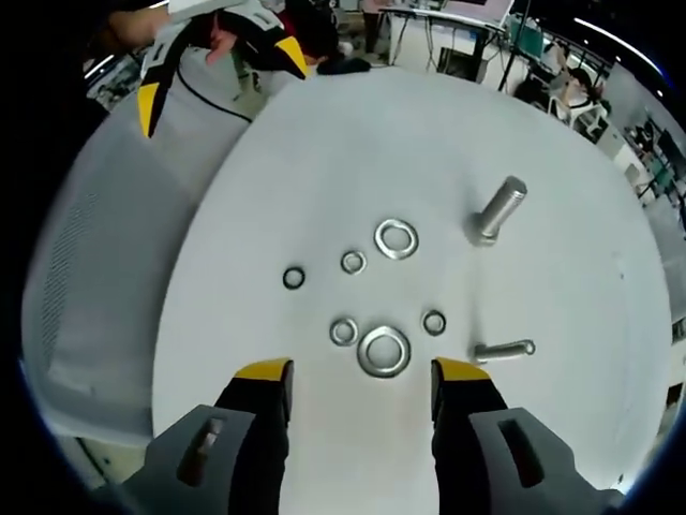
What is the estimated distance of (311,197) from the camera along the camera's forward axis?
0.195m

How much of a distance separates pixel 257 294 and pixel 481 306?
0.170 metres

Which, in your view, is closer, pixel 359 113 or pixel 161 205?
pixel 161 205

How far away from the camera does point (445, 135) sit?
0.783 feet

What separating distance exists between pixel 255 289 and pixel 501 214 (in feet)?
0.628

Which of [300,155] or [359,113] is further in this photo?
[359,113]

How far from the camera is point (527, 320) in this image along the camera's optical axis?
14.3 cm

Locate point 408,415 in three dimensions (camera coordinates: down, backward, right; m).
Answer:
(0.101, -0.122, 0.038)

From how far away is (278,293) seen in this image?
0.522 feet

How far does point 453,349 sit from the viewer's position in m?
0.139

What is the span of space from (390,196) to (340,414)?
0.580ft

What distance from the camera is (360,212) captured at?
0.613 feet

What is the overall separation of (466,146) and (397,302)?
219mm

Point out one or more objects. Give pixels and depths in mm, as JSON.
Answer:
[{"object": "small bolt", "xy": [505, 349], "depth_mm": 101}, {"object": "large bolt", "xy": [496, 211], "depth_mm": 139}]

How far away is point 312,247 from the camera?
174 mm

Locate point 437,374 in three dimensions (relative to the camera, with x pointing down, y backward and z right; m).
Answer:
(0.049, -0.085, 0.037)

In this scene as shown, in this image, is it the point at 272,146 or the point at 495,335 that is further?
the point at 272,146

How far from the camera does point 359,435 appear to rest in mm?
117
